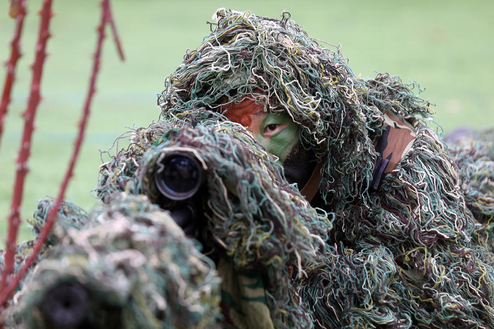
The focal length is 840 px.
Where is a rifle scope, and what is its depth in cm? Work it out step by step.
Location: (178, 175)
Edges: (172, 151), (184, 199)
Span in pixels = sqrt((184 - 172)^2 + (199 - 151)^2) = 49 px
True span: about 5.8 cm
Distance from the camera = focal length * true span / span in pixels = 840 * 5.8 / 49 = 99.4 cm
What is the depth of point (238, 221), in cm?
97.9
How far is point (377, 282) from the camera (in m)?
1.182
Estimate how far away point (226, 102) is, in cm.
118.8
